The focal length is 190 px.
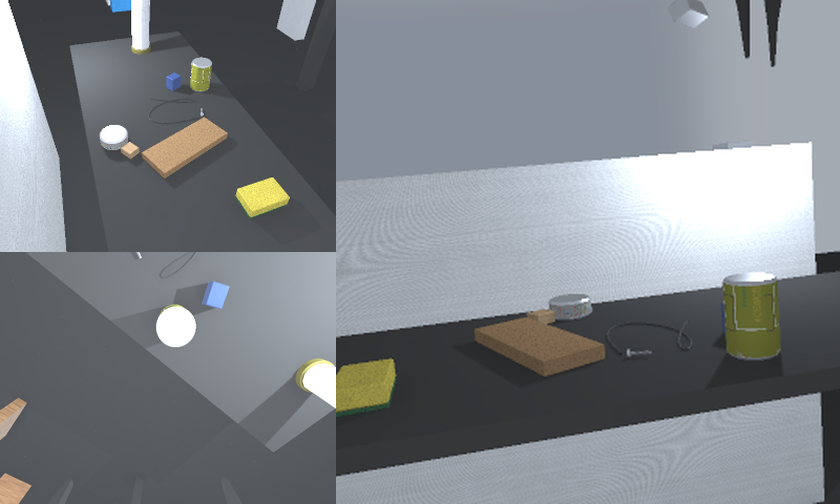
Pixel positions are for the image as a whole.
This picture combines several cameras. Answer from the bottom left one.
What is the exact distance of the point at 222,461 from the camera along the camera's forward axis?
5.243ft

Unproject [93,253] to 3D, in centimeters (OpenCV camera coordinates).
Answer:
(-15.4, -25.9, 39.5)

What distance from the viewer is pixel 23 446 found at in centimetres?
152.2

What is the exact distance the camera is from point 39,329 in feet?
3.80

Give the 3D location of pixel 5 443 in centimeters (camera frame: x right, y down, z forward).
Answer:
(-129.3, 52.0, 150.7)

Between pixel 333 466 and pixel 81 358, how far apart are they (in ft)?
7.27

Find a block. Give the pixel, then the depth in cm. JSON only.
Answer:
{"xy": [215, 294], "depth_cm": 38.1}

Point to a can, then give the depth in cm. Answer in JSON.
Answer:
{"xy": [175, 326], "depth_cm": 34.7}

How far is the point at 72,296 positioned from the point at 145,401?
0.79 meters

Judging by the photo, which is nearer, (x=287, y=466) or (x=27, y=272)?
(x=27, y=272)

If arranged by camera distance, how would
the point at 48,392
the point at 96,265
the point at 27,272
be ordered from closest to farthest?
the point at 96,265 < the point at 27,272 < the point at 48,392

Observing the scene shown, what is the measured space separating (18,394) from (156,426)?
1.01 m

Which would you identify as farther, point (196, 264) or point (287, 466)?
point (287, 466)

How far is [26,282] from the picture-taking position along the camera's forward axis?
3.468 ft

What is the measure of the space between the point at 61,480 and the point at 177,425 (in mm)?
1177

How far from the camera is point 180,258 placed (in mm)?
397

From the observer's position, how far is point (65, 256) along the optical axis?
0.40 m

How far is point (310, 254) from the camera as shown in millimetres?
398

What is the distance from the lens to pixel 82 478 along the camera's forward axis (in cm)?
167.0
